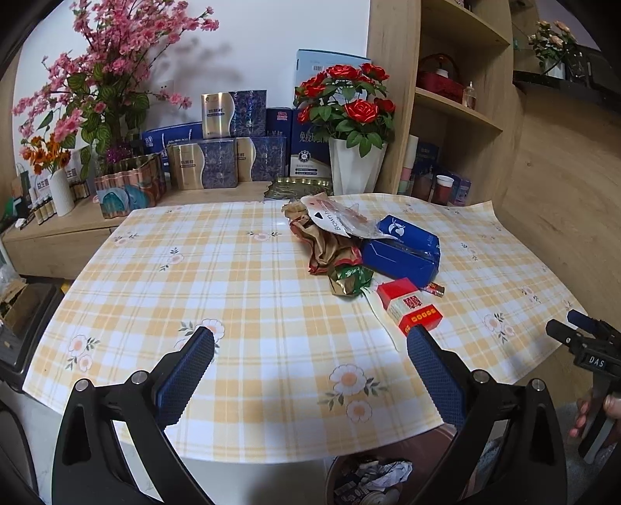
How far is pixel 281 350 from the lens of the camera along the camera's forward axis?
10.16 inches

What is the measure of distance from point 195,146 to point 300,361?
0.72m

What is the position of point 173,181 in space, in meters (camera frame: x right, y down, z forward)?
(-0.495, -0.280, 0.739)

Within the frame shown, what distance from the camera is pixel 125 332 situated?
239 millimetres

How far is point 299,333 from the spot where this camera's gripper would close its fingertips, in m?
0.16

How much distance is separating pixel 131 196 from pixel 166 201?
12.8 centimetres

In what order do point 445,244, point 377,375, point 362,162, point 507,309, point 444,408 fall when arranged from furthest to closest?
point 362,162
point 445,244
point 507,309
point 377,375
point 444,408

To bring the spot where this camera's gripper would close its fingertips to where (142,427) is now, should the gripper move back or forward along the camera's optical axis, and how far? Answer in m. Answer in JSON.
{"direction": "back", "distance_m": 0.090}

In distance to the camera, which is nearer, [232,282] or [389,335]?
[389,335]

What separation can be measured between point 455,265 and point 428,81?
0.72 m

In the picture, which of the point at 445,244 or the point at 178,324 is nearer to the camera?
the point at 178,324

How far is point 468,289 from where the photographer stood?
36.6cm

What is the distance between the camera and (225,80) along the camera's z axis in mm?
690

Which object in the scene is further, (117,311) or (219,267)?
(219,267)

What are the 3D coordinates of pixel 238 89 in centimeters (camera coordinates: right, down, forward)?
(-26.9, -64.6, 72.0)

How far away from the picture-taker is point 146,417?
44 millimetres

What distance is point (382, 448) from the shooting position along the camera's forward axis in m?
0.17

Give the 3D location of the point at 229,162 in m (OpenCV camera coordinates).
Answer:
(-0.258, -0.309, 0.703)

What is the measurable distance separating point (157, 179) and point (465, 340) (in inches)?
35.10

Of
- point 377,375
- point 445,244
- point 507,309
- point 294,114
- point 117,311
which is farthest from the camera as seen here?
point 294,114

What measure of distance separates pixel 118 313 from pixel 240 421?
237 mm

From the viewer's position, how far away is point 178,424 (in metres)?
0.17

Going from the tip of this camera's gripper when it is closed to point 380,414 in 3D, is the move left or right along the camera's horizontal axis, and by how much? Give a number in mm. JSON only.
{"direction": "right", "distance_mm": 73}

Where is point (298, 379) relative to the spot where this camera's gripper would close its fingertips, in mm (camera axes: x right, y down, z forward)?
(-11, 93, 99)

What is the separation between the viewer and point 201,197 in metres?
0.68

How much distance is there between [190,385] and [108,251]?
1.589 ft

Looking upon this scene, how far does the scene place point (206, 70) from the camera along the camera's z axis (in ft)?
2.12
